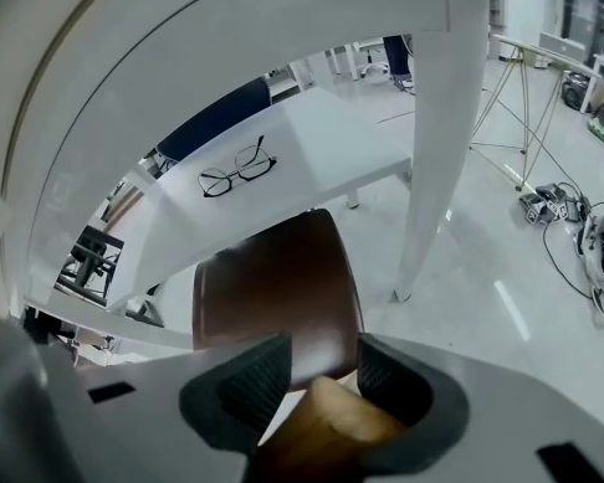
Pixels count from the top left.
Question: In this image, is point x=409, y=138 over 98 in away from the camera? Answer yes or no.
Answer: no

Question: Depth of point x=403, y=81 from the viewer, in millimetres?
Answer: 1510 mm

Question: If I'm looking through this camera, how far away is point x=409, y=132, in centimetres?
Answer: 106.0 cm

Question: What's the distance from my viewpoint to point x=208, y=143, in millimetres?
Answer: 531 mm

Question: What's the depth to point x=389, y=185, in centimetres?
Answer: 89.4 cm

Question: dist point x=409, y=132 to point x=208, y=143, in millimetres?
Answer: 1235 mm

